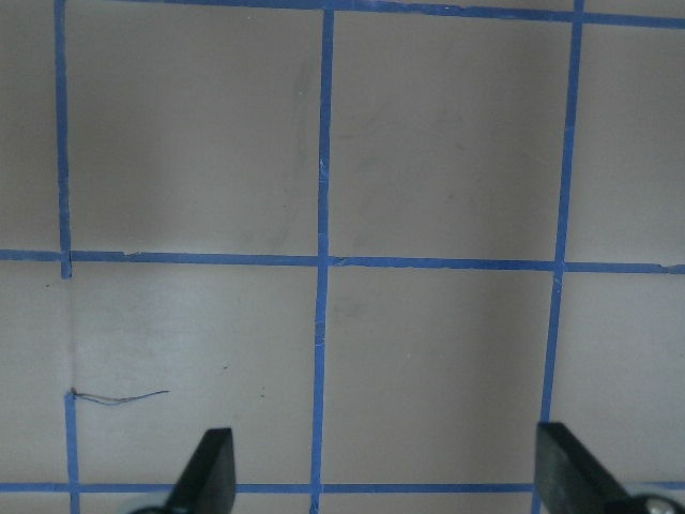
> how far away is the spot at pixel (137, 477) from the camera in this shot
51.0cm
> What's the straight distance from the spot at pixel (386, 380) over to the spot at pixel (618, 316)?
24.9cm
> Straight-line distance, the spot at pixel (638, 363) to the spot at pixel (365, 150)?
36.4cm
